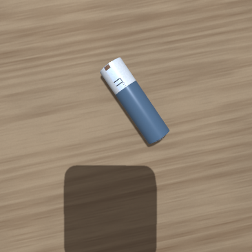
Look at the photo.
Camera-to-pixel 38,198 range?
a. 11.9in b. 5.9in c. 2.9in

b

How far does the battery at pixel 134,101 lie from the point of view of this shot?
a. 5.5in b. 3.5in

a

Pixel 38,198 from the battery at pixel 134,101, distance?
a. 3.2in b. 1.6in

a

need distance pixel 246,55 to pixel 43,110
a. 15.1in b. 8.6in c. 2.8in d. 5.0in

d

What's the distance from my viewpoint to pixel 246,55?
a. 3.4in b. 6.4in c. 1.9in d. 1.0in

b

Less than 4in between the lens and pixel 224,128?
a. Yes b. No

b

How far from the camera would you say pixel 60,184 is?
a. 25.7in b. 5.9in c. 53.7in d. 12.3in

b

